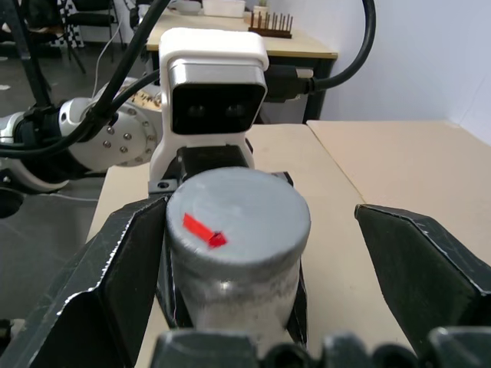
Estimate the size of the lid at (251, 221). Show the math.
True span ≈ 4.3 cm
Opposite edges: (167, 227), (309, 218)
Apparent span = sqrt((309 - 167)^2 + (227 - 218)^2) = 142 px
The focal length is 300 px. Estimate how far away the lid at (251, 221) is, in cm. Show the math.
Depth = focal length * true span / apparent span = 300 * 4.3 / 142 = 9.1 cm
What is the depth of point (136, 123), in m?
0.228
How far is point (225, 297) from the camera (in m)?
0.085
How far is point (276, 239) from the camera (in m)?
0.087
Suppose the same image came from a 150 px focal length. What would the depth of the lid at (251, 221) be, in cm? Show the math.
Depth = focal length * true span / apparent span = 150 * 4.3 / 142 = 4.5 cm
